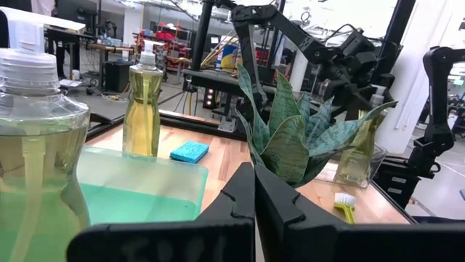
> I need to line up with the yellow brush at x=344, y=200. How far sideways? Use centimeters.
That's 20.8 centimetres to the right.
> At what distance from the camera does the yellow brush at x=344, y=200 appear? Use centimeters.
46.5 centimetres from the camera.
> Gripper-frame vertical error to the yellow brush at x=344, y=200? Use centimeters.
Move 22.9 centimetres down.
